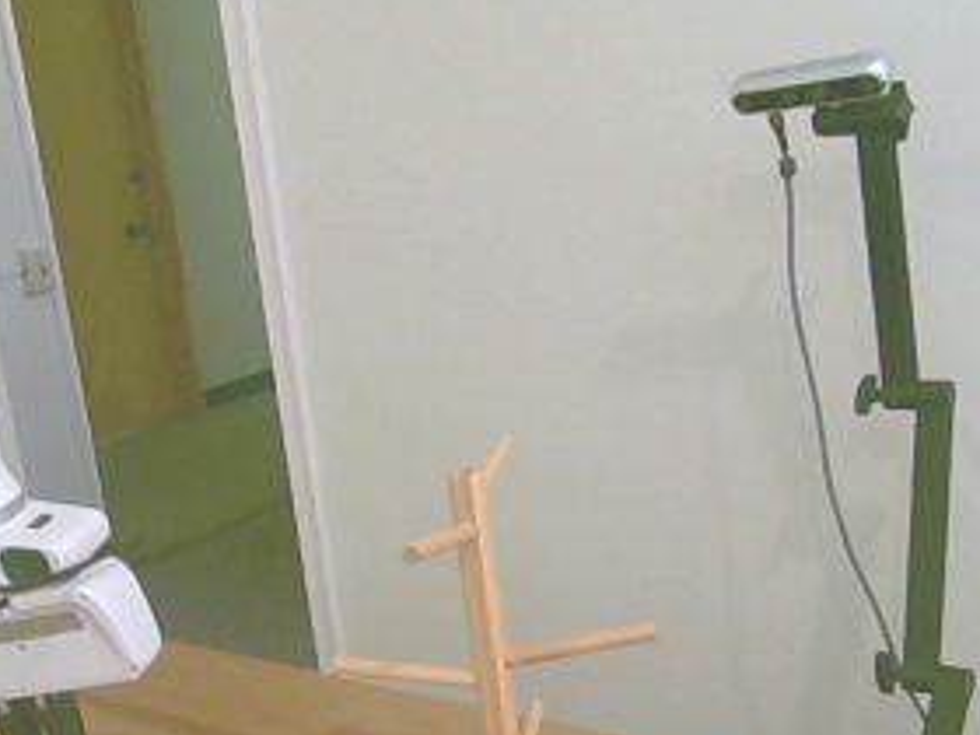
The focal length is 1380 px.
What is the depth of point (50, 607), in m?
0.858
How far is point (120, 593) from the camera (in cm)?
85.2
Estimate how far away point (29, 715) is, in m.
0.906
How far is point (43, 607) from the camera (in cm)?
85.7
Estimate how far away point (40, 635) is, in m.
0.865
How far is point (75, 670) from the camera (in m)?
0.867
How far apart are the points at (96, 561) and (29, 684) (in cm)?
9.5
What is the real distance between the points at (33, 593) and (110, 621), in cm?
5.0
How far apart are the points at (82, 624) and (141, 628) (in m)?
0.036
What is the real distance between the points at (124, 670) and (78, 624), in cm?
4.0
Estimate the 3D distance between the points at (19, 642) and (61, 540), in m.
0.084
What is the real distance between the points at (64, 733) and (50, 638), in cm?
7.4
